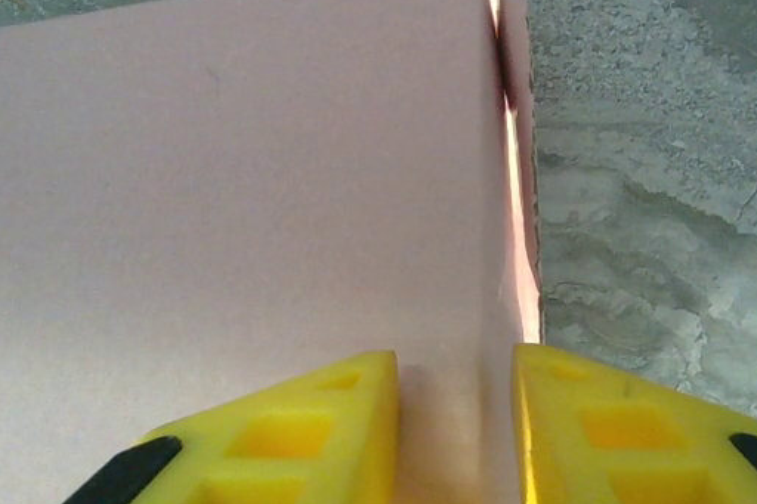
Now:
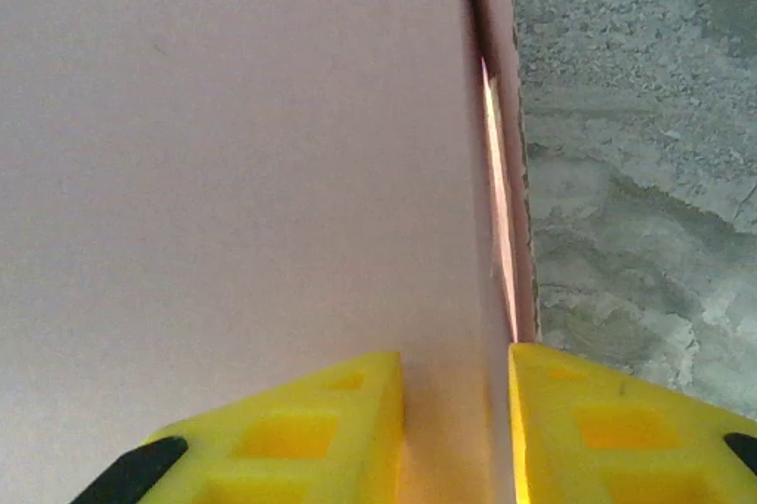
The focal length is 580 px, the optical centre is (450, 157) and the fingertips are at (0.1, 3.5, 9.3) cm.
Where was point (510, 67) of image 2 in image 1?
[527, 104]
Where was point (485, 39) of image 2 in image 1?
[507, 81]
